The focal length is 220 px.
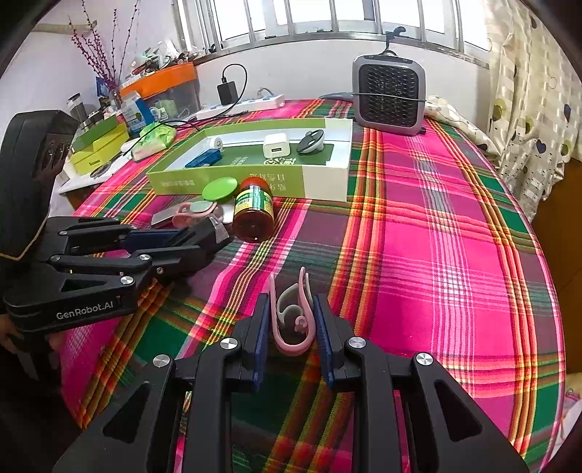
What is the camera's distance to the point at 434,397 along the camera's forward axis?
0.147ft

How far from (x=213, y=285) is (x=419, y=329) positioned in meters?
0.138

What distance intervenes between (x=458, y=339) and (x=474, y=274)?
0.056 m

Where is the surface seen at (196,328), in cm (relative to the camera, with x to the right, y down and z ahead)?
(-6.0, 5.4, 12.8)

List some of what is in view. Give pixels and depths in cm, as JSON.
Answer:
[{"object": "bottle", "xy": [253, 211], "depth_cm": 15.6}]

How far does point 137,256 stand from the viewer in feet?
0.374

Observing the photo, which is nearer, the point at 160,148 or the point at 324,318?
the point at 324,318

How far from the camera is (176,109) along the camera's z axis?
1.977 ft

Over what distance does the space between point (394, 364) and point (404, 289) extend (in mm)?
72

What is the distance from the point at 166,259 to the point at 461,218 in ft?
0.797

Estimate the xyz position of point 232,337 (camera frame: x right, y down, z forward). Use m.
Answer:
(-0.023, 0.037, 0.082)

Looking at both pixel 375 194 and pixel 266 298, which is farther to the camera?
pixel 375 194

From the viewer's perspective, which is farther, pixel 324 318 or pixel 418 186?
pixel 418 186

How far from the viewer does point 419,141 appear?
280 millimetres

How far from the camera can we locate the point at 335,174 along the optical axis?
0.174m

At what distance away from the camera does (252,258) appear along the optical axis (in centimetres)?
16.2

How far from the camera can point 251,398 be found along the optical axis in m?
0.096

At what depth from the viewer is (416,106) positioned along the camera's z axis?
0.247 metres
